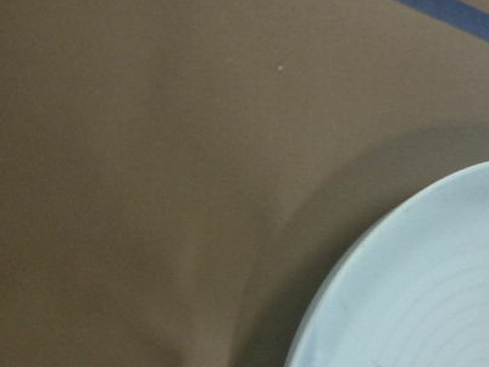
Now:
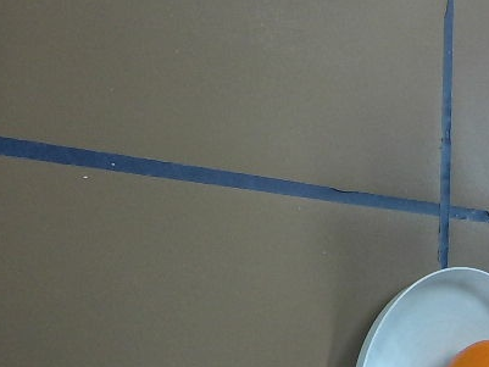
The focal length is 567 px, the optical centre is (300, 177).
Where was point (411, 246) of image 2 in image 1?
[471, 108]
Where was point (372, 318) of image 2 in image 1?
[362, 228]
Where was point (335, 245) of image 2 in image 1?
[309, 58]
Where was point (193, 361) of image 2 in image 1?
out of view
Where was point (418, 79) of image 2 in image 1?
out of view
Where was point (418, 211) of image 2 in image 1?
out of view
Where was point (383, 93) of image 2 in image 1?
out of view
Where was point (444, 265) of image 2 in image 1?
out of view
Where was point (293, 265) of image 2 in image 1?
[200, 70]
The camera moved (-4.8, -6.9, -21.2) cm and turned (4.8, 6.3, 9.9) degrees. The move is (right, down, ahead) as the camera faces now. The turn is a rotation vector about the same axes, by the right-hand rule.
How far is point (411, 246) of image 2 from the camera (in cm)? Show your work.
Same point in image 1: (471, 108)
Lens distortion: small
Without the rotation = (471, 108) rotated by (-4.8, -6.3, -9.9) degrees = (394, 135)
Shift in y = 135 - 246 = -111 px
Pixels from centre = 135 - 177 = -42 px
Depth = (focal length × move down - pixels from centre × move ahead) / shift = (567 × (-6.9) - (-42) × (-21.2)) / (-111) = (-3912.3 - 890.4) / (-111) = -4802.7 / (-111) = 43.3 cm
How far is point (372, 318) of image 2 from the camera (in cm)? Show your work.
Same point in image 1: (362, 228)
Lens distortion: small
Without the rotation = (362, 228) rotated by (-4.8, -6.3, -9.9) degrees = (312, 270)
Shift in x = 312 - 372 = -60 px
Pixels from centre = 312 - 300 = 12 px
Depth = (focal length × move right - pixels from centre × move ahead) / shift = (567 × (-4.8) - 12 × (-21.2)) / (-60) = (-2721.6 - (-254.4)) / (-60) = -2467.2 / (-60) = 41.1 cm
